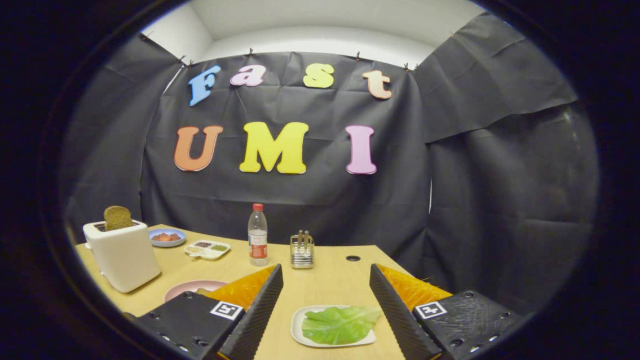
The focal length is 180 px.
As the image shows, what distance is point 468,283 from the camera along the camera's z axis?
1.536 feet

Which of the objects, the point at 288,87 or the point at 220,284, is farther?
the point at 288,87

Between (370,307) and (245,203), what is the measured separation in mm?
808

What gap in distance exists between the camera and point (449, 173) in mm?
771

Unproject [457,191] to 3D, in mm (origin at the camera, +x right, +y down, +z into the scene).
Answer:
(672, 61, 702)

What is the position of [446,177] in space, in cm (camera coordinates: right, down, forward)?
(66.4, -2.3, 78.7)

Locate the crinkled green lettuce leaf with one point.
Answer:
(340, 324)

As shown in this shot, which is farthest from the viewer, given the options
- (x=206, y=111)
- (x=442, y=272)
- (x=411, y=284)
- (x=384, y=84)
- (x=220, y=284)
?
(x=384, y=84)

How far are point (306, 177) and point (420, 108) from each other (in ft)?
2.934

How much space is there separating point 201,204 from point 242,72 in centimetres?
98.9

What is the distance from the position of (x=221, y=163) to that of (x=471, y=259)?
4.528 feet

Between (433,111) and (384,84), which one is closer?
(433,111)

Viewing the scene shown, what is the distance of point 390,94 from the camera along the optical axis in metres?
1.004

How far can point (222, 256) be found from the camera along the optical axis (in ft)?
1.739

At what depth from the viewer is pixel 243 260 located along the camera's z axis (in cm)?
53.1

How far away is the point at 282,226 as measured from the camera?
905 mm

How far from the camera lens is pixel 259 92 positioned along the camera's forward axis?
94.5cm

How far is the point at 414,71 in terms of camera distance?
3.212ft
